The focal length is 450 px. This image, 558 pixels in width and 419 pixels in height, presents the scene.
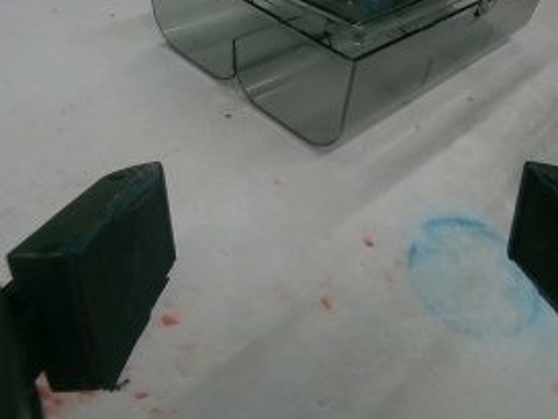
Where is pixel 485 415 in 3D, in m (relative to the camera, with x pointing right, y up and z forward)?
(0.056, -0.056, 0.115)

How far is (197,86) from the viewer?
8.20 inches

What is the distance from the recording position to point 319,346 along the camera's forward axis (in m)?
0.126

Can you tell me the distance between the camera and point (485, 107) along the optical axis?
0.215 m

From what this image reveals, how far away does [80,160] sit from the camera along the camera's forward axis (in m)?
0.170

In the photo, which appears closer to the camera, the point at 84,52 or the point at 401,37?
the point at 401,37

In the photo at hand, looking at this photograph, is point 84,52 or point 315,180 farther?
point 84,52

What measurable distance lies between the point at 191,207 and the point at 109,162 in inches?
1.50

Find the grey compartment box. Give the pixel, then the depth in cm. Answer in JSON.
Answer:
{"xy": [346, 43], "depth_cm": 15.0}

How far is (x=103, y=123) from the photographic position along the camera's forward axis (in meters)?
0.185

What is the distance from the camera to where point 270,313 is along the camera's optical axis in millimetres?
132

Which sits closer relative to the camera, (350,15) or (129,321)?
(129,321)

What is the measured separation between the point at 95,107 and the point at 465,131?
0.534ft

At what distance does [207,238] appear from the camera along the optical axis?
0.491 ft

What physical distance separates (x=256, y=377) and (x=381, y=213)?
0.075 meters

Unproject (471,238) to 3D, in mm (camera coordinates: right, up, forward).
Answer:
(71, -11, 157)

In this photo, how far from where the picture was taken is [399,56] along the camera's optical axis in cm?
17.2

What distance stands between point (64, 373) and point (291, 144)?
130 mm
